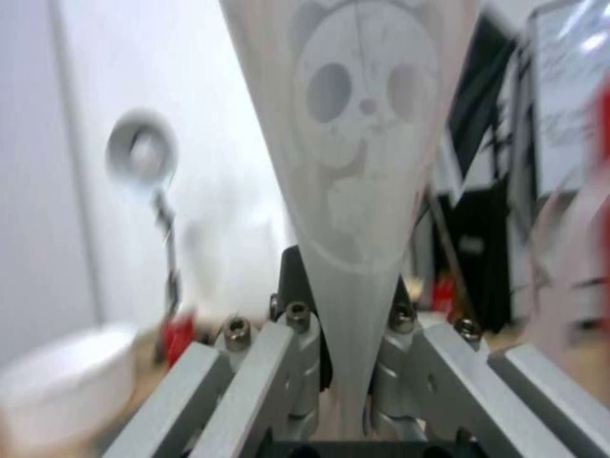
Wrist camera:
1. How far is the surface at <92, 401> from where the picture was taken?
~545 millimeters
2. What depth does the camera see the surface at <49, 334> at?
~1055 millimeters
3. Which is further off, the surface at <283, 238> or the surface at <120, 227>?
the surface at <120, 227>
